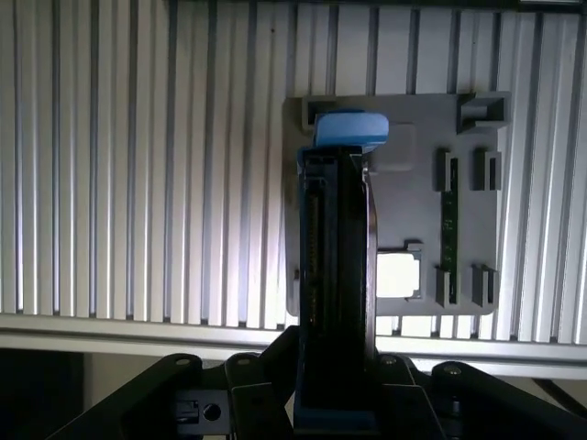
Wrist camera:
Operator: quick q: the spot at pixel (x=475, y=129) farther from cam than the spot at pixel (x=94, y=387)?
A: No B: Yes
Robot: A: No
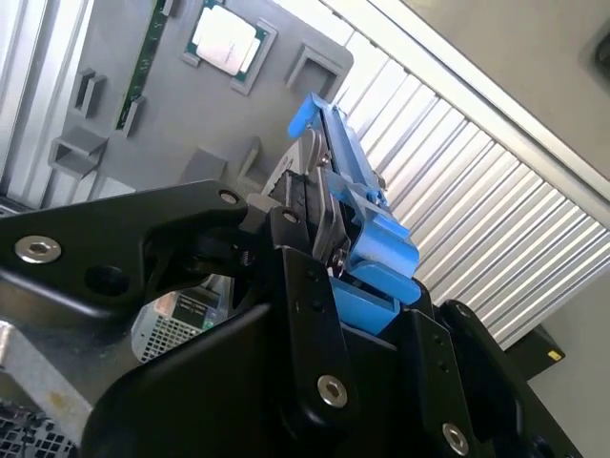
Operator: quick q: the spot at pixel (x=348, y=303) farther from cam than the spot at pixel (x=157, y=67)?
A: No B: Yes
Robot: A: No
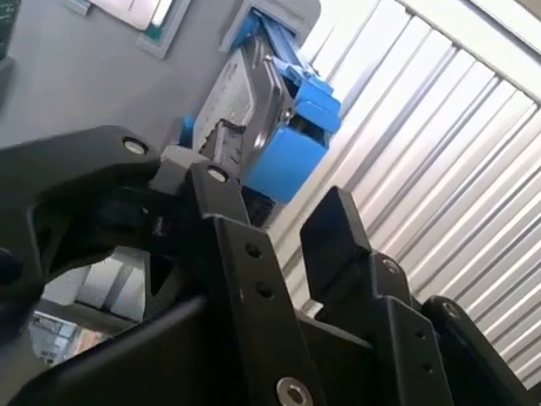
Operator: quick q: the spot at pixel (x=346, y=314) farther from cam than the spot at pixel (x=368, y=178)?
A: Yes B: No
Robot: B: No
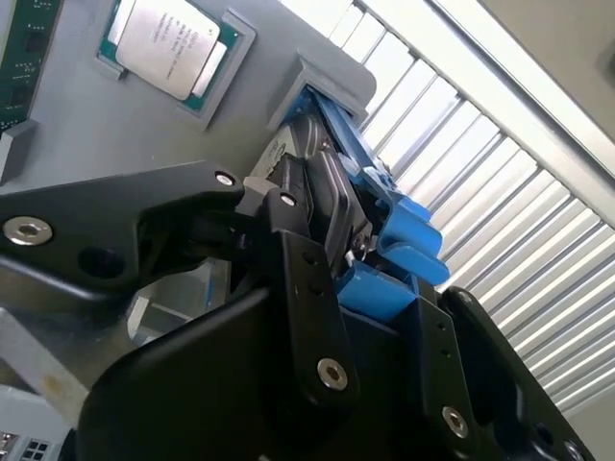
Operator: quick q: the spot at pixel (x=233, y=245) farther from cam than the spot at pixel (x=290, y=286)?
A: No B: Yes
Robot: B: Yes
